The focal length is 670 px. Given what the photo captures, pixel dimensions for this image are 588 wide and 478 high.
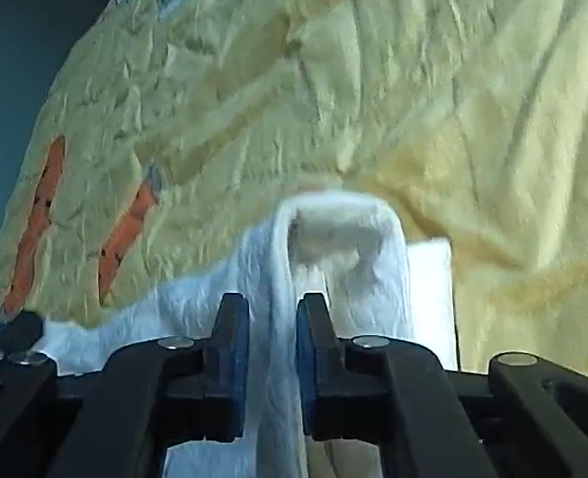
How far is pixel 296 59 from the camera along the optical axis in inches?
12.07

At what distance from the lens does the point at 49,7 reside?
143.5 centimetres

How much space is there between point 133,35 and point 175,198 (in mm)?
297

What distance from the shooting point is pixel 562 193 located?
160 millimetres

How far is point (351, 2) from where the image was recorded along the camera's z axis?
11.11 inches

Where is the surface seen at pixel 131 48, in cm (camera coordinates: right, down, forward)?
(-14.3, -16.5, 56.2)

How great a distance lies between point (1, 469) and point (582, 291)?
12.8 cm

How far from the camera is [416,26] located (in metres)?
0.236

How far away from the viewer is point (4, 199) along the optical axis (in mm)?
1184

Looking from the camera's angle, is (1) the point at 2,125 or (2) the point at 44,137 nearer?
(2) the point at 44,137

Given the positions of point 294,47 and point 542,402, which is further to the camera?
point 294,47

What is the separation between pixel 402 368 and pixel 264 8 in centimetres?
28.8

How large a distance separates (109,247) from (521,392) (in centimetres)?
37.5

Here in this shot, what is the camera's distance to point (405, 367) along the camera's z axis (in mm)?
94

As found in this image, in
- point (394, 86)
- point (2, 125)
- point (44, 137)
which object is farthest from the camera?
point (2, 125)

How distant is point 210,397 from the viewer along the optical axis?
0.307ft

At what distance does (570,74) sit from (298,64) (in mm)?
159

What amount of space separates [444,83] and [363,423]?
0.143 meters

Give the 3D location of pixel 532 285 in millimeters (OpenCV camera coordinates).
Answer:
(59, 12, 160)

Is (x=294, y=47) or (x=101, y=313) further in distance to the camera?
(x=101, y=313)

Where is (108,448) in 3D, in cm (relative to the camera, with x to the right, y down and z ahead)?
(-2.0, 2.3, 7.0)

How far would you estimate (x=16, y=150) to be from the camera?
124.5 cm

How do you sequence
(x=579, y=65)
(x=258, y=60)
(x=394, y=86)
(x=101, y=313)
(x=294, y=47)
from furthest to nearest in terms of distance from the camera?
(x=101, y=313) → (x=258, y=60) → (x=294, y=47) → (x=394, y=86) → (x=579, y=65)
